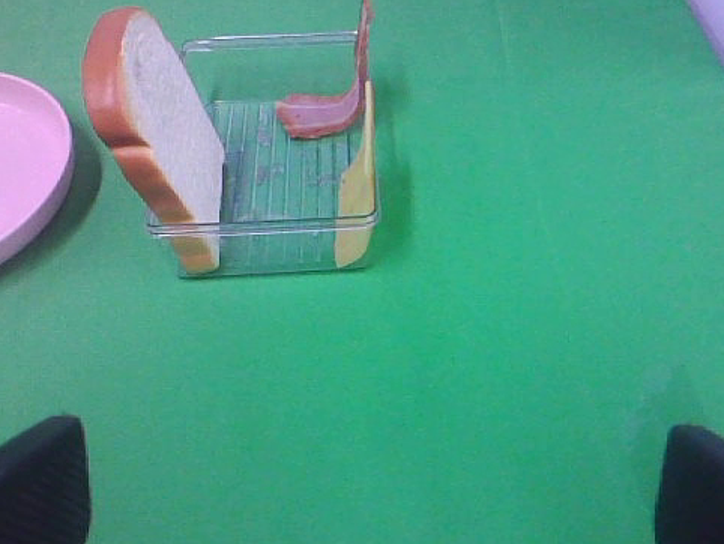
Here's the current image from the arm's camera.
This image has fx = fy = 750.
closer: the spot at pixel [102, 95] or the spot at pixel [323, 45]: spot at pixel [102, 95]
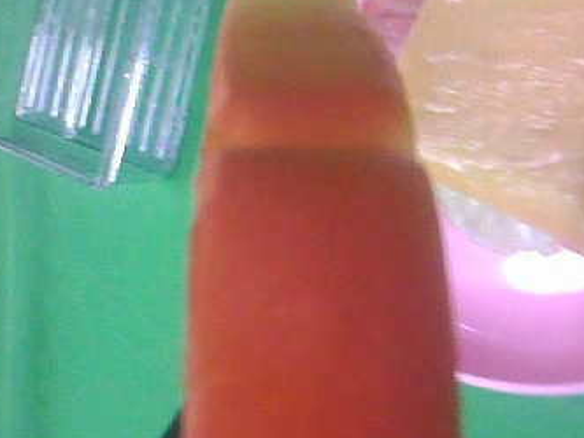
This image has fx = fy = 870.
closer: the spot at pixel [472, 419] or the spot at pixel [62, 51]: spot at pixel [472, 419]
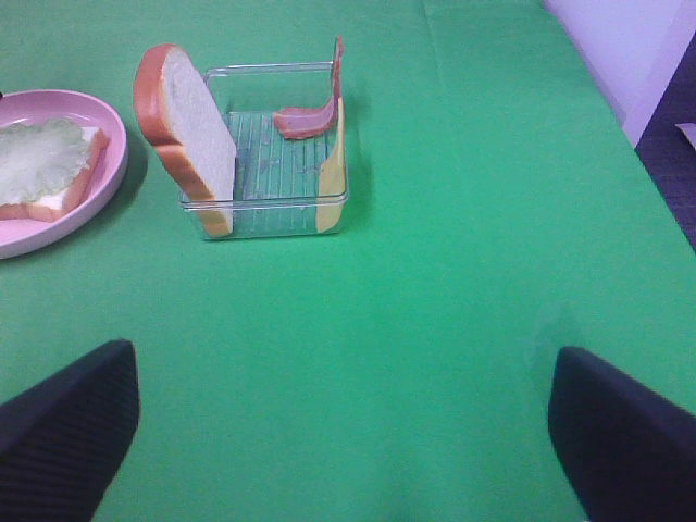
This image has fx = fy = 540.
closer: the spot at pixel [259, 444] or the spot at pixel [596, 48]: spot at pixel [259, 444]
